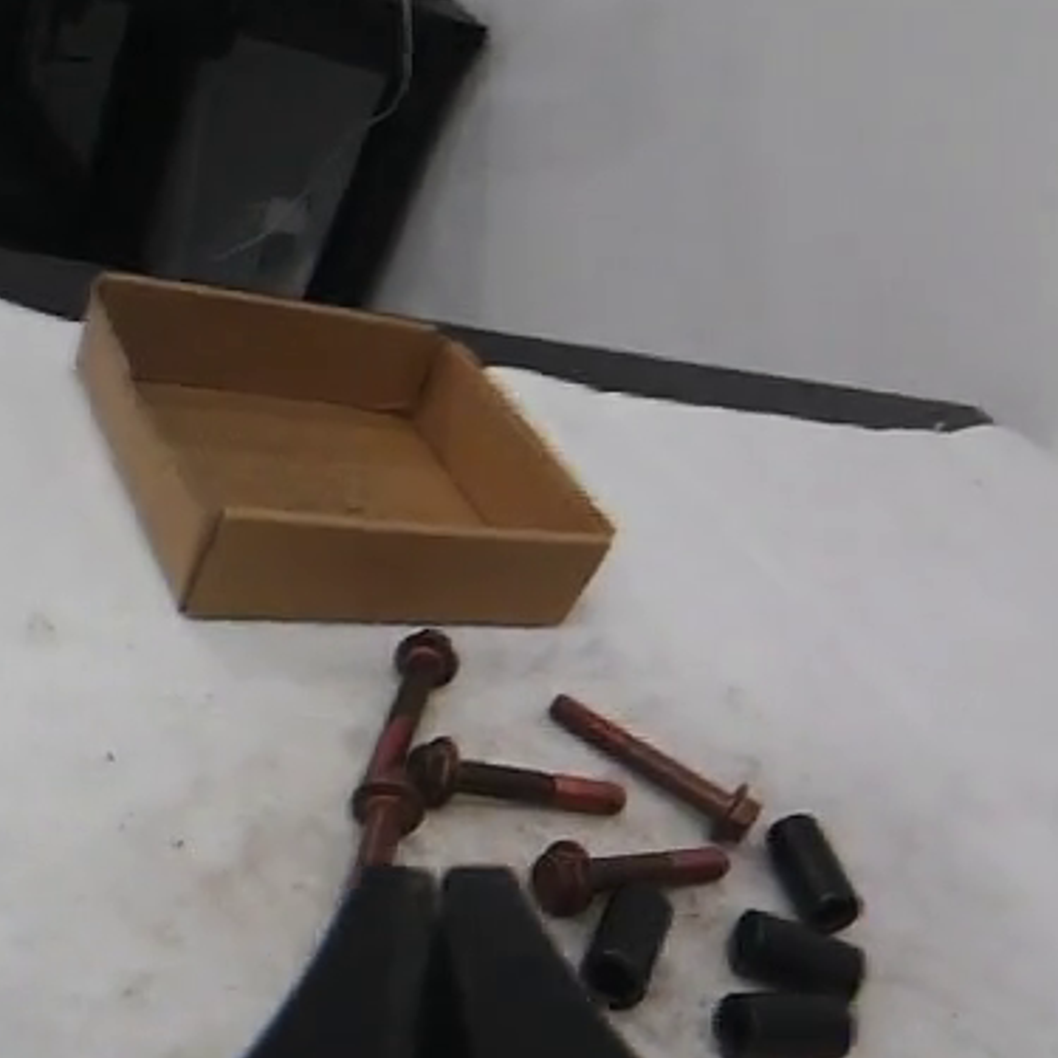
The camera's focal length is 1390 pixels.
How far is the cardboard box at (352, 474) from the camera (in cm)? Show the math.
True span ≈ 17.5 cm
Edges: (107, 438), (598, 511)
Apparent span = √((598 - 107)² + (511 - 438)²) = 496 px
Distance = focal length · true span / apparent span = 1390 · 17.5 / 496 = 49.0 cm
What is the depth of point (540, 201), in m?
1.370
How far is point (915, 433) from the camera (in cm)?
84.4
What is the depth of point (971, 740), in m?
0.546
